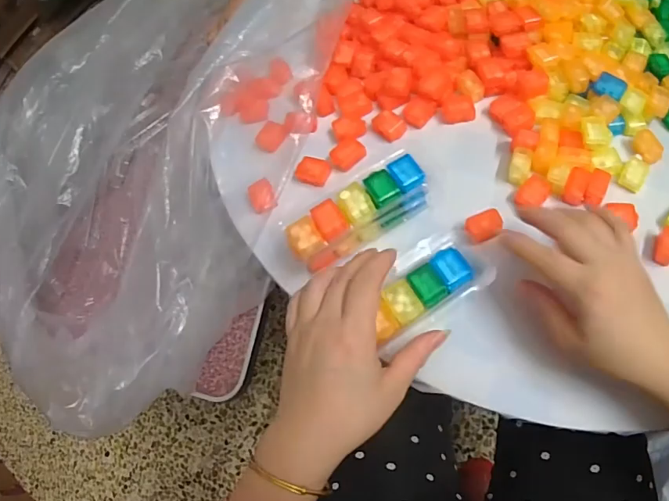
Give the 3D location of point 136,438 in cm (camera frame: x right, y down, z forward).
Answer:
(-51.7, 43.9, 106.8)

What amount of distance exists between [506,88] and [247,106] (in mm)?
256

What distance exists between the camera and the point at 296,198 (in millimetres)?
425

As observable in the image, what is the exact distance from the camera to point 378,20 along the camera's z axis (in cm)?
45.3

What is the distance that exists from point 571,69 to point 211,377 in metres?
0.473

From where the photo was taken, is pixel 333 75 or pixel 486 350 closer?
pixel 486 350

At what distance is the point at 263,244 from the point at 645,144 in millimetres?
344

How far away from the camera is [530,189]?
14.25 inches

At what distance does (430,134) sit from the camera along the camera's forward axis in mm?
418

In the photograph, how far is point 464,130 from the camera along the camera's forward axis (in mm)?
410

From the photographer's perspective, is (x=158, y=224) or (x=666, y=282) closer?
(x=666, y=282)

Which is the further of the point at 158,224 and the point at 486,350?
the point at 158,224

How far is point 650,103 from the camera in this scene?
347 millimetres

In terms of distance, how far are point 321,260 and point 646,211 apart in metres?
0.272

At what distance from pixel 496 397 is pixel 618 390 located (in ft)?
0.305

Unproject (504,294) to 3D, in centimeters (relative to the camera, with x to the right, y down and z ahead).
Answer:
(11.8, 3.0, 32.0)

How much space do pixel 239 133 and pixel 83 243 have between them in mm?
319

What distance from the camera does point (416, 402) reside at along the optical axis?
0.459 metres

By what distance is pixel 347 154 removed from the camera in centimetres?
42.3

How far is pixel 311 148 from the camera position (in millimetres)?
438

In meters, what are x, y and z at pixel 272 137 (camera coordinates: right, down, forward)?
(-0.062, -0.109, 0.455)
